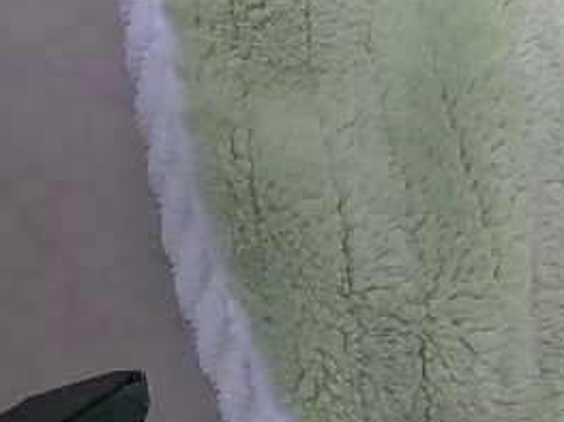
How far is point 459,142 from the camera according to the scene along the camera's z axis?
0.447ft

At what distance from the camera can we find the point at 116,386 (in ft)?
0.304

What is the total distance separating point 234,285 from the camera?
0.134 metres

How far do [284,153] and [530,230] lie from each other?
0.135 feet

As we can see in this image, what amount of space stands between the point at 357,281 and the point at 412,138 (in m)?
0.026

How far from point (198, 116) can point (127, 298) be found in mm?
32

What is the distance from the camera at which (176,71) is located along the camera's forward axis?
147 millimetres

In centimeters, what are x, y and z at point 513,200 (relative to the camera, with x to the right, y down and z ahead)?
(3.7, -0.2, 13.3)

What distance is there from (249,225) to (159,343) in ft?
0.081

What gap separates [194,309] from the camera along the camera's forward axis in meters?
0.134

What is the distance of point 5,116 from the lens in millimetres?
152

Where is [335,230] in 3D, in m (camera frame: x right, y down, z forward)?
(0.008, 0.003, 0.132)

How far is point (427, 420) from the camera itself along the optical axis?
12.3cm

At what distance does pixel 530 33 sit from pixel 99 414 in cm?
9.7

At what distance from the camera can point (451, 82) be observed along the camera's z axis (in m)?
0.140

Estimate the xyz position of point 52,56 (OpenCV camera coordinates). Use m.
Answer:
(-0.040, -0.027, 0.155)

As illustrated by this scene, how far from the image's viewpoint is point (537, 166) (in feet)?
0.444
